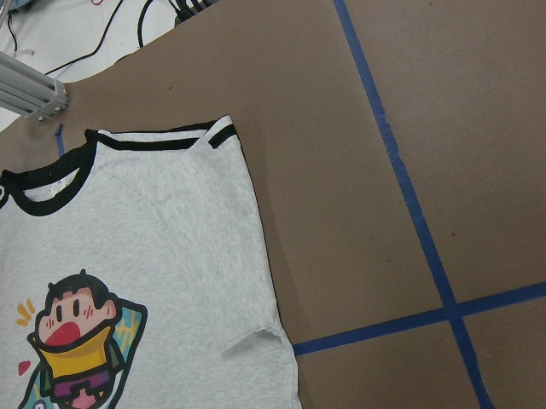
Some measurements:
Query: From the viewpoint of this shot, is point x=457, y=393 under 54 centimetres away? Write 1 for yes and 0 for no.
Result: 1
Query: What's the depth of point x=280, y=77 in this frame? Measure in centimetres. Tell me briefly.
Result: Point x=280, y=77 is at a depth of 41.9 centimetres.
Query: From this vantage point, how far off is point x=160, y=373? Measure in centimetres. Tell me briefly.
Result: Point x=160, y=373 sits 40.3 centimetres from the camera.
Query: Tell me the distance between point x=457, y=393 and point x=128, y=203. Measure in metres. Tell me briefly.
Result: The distance of point x=457, y=393 from point x=128, y=203 is about 0.382 metres.
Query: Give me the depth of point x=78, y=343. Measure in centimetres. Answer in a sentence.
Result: Seen from the camera, point x=78, y=343 lies at a depth of 45.4 centimetres.
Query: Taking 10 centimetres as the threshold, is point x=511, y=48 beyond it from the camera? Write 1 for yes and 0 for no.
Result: 1
